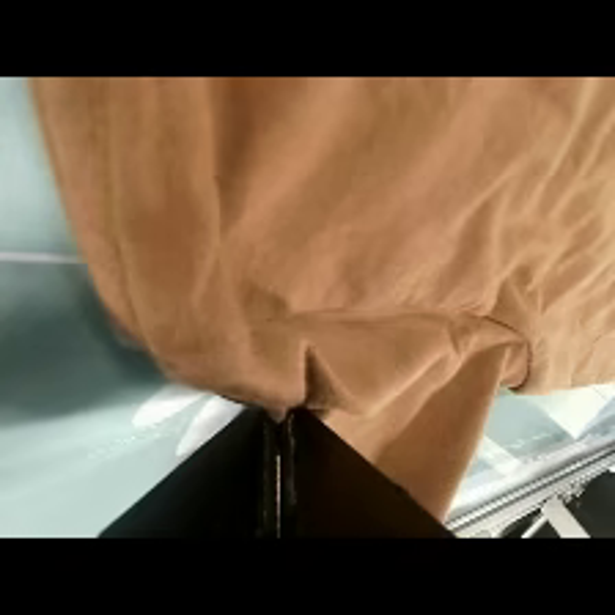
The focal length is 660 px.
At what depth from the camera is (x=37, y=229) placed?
9.6cm

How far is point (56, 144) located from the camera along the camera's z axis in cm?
8.8

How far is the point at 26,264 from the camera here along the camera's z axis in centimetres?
9.9

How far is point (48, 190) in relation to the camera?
0.09m
